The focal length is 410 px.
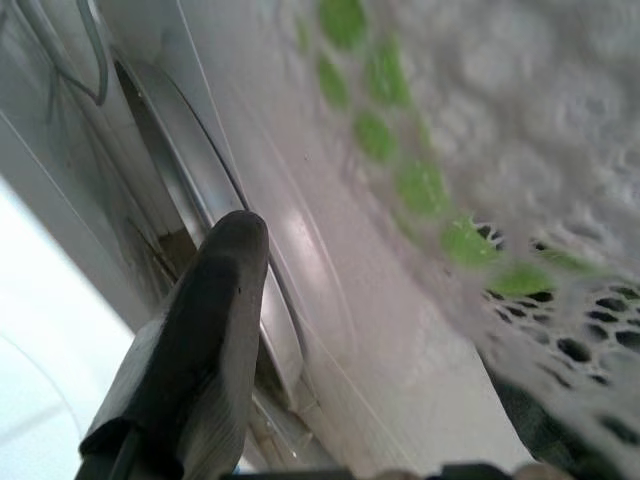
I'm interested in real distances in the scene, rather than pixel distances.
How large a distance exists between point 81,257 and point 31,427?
0.434ft

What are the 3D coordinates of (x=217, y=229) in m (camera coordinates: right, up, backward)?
(-0.021, 0.001, -0.086)

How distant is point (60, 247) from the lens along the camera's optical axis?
0.669 feet

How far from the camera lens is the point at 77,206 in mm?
228

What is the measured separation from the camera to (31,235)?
19.4 cm

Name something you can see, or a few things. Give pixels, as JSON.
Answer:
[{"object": "mesh", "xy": [479, 149]}]

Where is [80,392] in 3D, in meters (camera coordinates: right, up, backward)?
(-0.154, -0.103, -0.262)

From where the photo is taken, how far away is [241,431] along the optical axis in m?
0.079

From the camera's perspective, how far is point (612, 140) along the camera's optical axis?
10.6 centimetres

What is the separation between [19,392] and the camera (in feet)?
0.795

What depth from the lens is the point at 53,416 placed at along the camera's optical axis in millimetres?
264

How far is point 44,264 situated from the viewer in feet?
0.671

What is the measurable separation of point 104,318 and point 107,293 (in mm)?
15

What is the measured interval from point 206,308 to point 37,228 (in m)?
0.172

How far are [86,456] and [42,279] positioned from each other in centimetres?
18.2
